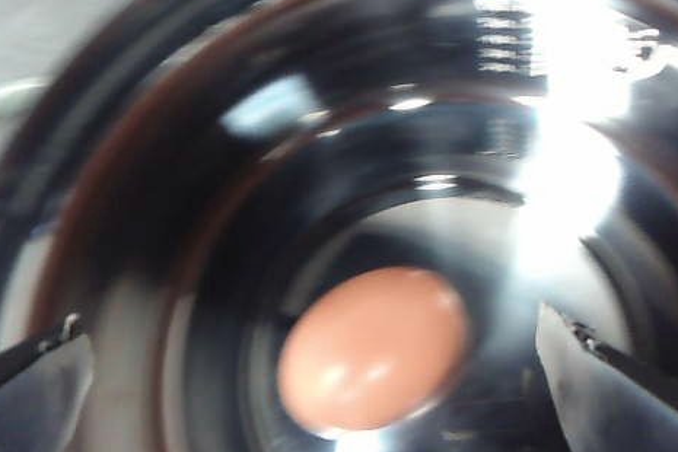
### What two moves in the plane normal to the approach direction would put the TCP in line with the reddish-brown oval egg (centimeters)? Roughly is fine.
2 cm to the right; 3 cm down.

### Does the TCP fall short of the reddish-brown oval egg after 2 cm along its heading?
Yes.

